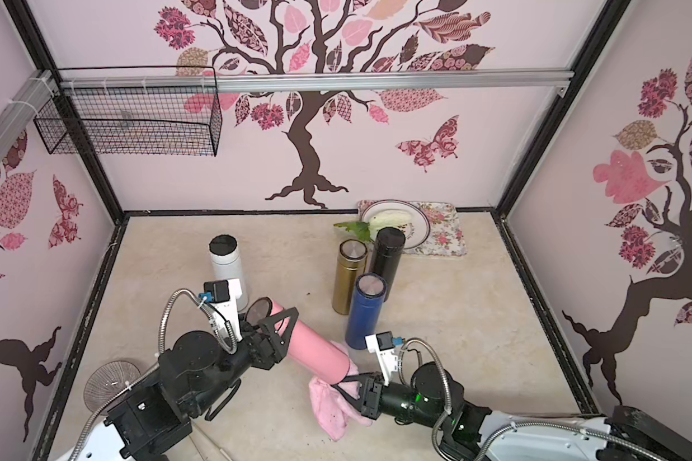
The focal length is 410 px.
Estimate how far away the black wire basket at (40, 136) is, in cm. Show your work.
Edge pixels: (33, 118), (48, 155)
Real size ≈ 8.0 cm
Apparent size = √((48 − 33)² + (155 − 118)²) = 40 px
Depth = focal length × real size ÷ apparent size = 410 × 8.0 ÷ 40 = 82.0 cm
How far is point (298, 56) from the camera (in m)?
0.921
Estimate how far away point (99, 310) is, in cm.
101.5
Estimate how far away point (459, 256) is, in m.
1.120
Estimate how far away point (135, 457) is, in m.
0.479
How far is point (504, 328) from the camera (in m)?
0.986
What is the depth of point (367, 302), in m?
0.811
